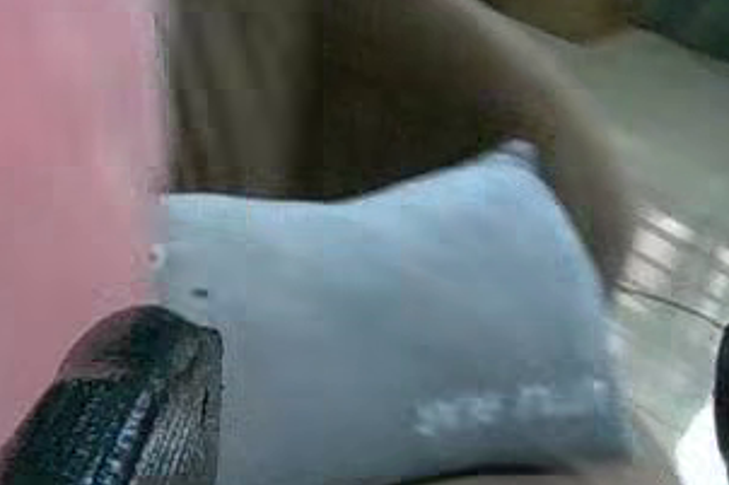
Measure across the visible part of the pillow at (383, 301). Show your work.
Actual size ≈ 18.8 cm
Edges: (363, 198), (419, 479)
Size in pixels = √((419 - 363)² + (479 - 198)²) = 287 px
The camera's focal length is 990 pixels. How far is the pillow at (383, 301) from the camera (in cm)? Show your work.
Depth = focal length × actual size / size in pixels = 990 × 18.8 / 287 = 64.9 cm
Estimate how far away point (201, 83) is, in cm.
74.2
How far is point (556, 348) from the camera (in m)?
0.650
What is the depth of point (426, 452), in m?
0.616
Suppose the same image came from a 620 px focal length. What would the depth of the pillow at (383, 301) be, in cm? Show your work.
Depth = focal length × actual size / size in pixels = 620 × 18.8 / 287 = 40.6 cm
